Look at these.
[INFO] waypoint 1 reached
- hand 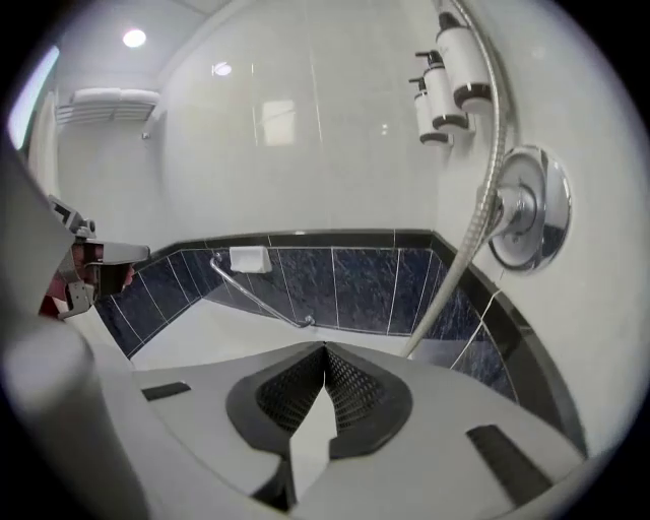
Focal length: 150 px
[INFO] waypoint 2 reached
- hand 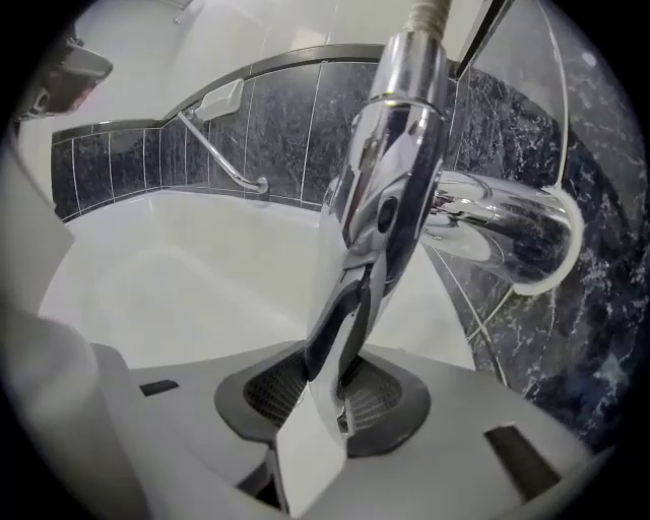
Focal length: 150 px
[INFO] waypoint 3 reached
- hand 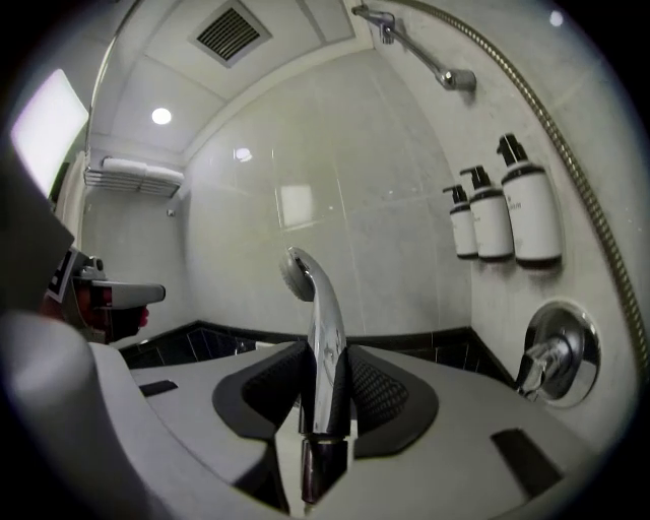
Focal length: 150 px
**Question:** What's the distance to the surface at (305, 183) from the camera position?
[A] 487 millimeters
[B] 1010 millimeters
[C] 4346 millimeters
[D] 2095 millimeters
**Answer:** A

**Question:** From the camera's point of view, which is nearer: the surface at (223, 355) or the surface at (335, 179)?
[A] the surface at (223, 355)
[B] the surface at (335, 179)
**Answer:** B

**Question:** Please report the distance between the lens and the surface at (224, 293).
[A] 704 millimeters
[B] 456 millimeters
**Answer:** A

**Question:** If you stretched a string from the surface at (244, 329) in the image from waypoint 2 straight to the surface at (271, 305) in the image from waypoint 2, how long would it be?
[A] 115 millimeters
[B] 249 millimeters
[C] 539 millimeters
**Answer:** A

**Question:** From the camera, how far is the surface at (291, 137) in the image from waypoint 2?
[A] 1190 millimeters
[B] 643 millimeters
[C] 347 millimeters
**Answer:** C

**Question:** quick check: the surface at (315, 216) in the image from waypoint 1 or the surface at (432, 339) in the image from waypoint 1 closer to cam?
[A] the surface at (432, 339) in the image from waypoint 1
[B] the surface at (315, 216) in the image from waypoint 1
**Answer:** A

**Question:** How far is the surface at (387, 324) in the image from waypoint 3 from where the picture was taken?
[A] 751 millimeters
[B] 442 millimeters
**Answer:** B

